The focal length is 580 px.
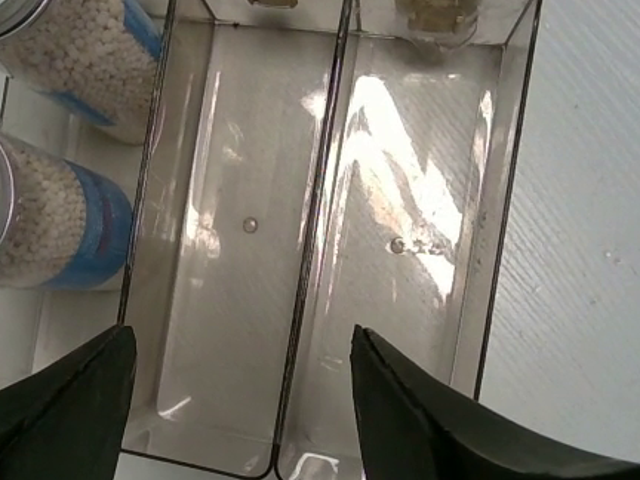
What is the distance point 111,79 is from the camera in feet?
0.796

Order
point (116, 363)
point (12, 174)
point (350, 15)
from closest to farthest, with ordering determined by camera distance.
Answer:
point (116, 363) → point (12, 174) → point (350, 15)

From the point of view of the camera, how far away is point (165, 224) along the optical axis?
0.291 metres

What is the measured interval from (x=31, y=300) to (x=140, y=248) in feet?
0.352

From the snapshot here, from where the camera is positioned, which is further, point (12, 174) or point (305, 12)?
point (305, 12)

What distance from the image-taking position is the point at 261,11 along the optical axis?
1.007 feet

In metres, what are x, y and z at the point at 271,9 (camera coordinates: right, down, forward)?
(-0.025, -0.119, 0.305)

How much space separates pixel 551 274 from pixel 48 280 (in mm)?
237

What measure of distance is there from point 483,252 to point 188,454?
0.166 m

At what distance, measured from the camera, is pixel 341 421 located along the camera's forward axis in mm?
300

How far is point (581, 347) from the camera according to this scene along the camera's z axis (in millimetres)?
295

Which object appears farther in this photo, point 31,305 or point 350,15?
point 31,305

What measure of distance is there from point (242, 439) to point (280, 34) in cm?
22.0

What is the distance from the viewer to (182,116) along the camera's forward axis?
0.295 metres

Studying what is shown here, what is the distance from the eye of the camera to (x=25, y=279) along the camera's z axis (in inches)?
8.22

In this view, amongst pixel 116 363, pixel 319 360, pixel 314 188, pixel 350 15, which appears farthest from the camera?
pixel 319 360

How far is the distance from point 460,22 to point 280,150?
0.349 feet

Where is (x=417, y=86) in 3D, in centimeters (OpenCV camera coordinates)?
(5.0, -8.0, 31.4)

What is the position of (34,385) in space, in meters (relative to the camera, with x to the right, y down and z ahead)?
(-0.050, 0.025, 0.096)

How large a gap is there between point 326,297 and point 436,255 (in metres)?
0.060

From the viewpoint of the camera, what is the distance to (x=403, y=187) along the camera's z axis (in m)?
0.309

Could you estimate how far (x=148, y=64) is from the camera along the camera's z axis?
10.35 inches

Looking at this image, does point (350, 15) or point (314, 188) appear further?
point (314, 188)
